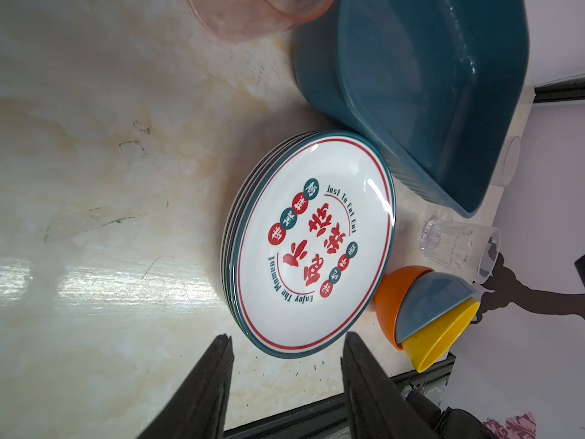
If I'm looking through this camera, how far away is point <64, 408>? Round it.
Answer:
About 17cm
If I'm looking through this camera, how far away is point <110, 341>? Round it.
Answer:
About 17cm
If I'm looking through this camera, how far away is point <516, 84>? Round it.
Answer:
About 36cm
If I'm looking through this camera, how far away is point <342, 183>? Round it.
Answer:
About 25cm
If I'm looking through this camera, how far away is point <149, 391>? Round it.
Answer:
About 20cm
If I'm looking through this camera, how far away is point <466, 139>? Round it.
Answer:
About 39cm
